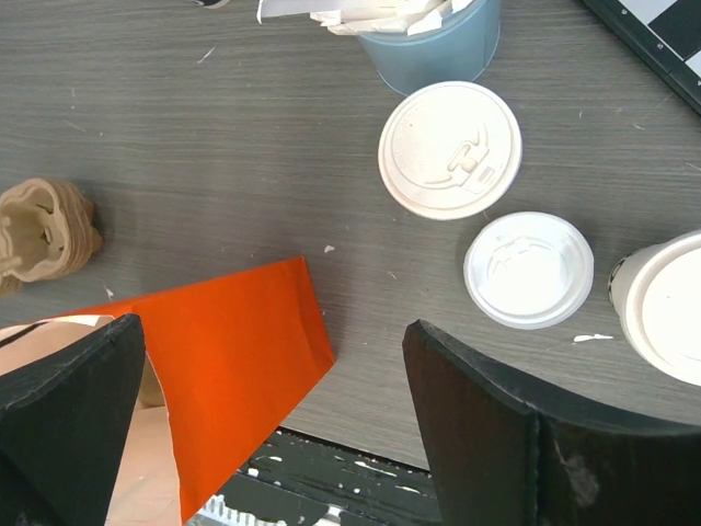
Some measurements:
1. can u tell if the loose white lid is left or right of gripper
Right
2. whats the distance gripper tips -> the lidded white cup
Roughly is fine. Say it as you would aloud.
Twenty-one centimetres
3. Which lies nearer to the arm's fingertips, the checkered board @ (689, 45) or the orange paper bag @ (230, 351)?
The orange paper bag
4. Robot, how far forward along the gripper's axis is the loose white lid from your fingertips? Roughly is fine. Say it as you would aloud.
Sixteen centimetres
